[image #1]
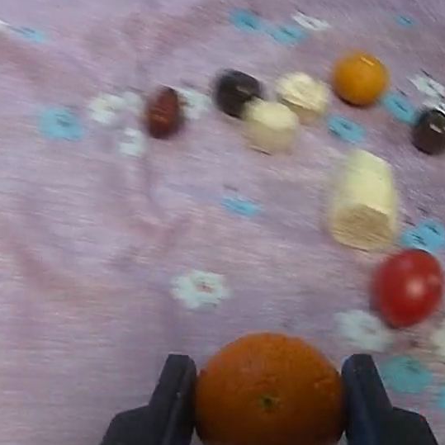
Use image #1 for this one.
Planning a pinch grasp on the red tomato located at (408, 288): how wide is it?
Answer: 1.3in
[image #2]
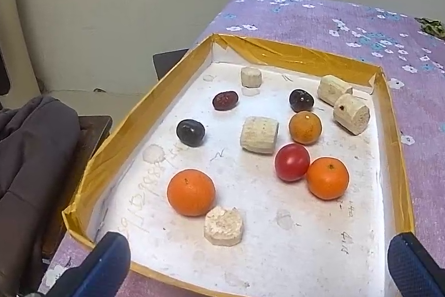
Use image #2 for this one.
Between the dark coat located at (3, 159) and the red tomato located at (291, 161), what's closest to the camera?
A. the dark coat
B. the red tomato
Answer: B. the red tomato
